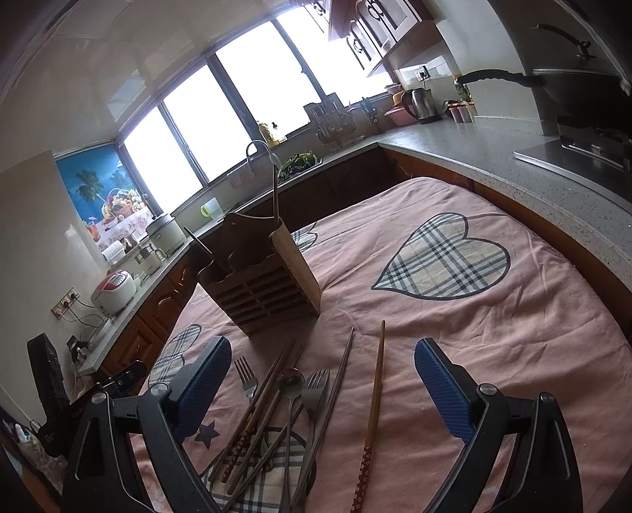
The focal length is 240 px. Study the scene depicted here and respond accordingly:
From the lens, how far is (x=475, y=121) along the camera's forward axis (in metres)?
0.648

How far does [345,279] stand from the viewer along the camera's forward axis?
40.0 centimetres

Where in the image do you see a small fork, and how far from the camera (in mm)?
(246, 377), 314 mm

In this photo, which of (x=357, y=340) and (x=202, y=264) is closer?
(x=357, y=340)

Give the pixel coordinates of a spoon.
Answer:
[290,383]

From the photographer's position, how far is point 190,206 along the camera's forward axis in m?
1.992

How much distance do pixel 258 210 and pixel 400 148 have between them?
932 mm

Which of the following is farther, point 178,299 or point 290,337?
point 178,299

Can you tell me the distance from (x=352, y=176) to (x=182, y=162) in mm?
1732

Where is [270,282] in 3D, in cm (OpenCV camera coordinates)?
(-7.1, 1.7, 33.6)

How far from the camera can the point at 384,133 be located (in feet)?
4.697

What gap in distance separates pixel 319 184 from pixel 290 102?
3.343ft

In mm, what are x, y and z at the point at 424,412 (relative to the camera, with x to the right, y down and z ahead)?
(87, 121, 167)

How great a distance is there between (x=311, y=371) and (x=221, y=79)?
93.76 inches

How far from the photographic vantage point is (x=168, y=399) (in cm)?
6.4

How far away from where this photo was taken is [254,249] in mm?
366

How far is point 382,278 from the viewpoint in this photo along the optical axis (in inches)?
14.03

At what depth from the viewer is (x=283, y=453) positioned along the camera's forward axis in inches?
7.77

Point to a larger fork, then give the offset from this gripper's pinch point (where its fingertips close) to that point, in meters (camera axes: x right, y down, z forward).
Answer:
(315, 389), offset (-0.008, 0.095, 0.118)

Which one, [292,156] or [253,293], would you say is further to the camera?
[292,156]
